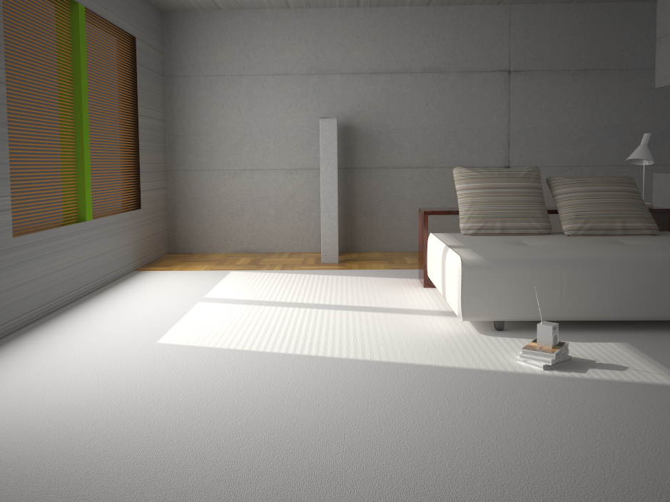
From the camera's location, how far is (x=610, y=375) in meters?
3.49

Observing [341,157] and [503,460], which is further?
[341,157]

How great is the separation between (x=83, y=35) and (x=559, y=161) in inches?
228

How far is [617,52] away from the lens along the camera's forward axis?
788cm

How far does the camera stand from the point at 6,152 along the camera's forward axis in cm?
427

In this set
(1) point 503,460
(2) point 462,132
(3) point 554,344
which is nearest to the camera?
(1) point 503,460

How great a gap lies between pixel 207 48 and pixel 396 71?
8.02 ft

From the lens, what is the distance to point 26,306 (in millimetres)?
4612

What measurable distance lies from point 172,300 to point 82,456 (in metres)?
2.92

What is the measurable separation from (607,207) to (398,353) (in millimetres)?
2661

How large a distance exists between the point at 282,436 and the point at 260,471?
0.31 metres

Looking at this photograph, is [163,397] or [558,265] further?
[558,265]

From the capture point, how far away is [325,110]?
803 centimetres

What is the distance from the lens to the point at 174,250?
8.32 meters

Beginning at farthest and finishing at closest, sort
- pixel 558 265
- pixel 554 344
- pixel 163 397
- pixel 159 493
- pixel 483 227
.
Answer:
pixel 483 227 > pixel 558 265 > pixel 554 344 > pixel 163 397 > pixel 159 493

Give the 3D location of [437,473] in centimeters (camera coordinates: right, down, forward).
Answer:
(38, 83, 243)

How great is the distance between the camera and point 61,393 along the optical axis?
328cm

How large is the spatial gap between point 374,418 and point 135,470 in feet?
3.48

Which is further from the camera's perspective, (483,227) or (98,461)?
(483,227)

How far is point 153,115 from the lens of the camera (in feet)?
24.8

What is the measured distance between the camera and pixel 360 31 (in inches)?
310

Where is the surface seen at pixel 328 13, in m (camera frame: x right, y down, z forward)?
(-0.08, -3.03, 7.86)

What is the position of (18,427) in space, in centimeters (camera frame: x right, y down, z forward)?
(-142, 79, 286)
